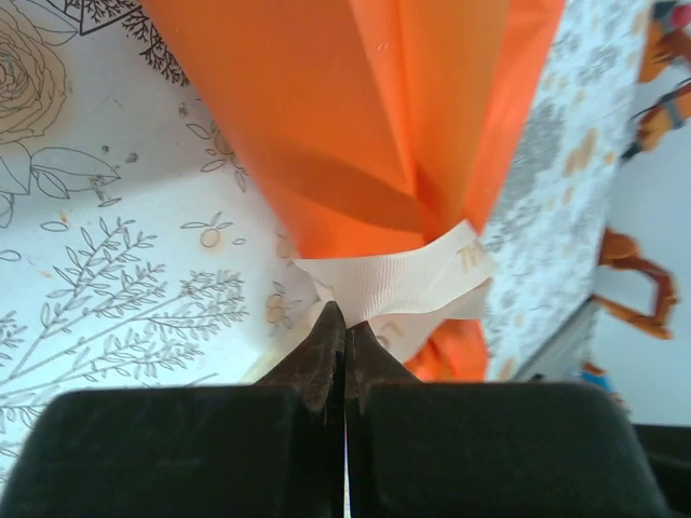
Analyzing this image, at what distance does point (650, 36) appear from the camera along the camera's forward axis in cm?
53.6

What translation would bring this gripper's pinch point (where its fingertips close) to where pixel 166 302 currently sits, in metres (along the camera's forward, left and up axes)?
(0.028, 0.075, 0.001)

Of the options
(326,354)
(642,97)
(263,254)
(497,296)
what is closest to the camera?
(326,354)

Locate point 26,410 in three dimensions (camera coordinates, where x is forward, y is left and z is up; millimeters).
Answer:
(152, 115, -55)

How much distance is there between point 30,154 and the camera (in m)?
0.131

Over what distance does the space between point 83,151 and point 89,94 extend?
0.019m

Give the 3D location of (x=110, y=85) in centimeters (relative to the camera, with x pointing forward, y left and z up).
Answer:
(14.0, 7.7, 5.8)

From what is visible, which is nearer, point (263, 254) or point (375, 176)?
point (375, 176)

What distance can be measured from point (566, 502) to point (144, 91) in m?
0.165

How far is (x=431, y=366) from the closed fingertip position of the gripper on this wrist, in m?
0.107

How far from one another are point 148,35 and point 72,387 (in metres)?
0.133

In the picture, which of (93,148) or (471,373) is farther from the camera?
(471,373)

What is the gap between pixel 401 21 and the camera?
3.52 inches

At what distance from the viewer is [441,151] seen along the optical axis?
117mm

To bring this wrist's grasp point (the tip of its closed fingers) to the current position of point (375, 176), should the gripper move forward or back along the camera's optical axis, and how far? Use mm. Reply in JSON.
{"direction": "back", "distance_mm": 24}

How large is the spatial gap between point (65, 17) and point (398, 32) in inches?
4.16

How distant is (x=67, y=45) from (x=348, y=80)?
0.095 m

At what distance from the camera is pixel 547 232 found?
17.81 inches

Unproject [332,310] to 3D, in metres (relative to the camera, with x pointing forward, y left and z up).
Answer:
(0.137, 0.003, -0.016)

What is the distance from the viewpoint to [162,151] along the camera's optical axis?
158mm

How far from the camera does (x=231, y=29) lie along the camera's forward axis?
98 millimetres

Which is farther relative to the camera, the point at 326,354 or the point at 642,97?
the point at 642,97

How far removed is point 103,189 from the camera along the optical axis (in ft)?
0.486

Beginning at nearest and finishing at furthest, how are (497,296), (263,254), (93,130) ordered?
(93,130)
(263,254)
(497,296)

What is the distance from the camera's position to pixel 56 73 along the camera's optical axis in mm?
130

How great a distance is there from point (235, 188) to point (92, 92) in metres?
0.063

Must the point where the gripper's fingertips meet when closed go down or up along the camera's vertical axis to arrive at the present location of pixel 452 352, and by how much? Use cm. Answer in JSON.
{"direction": "down", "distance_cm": 3.5}
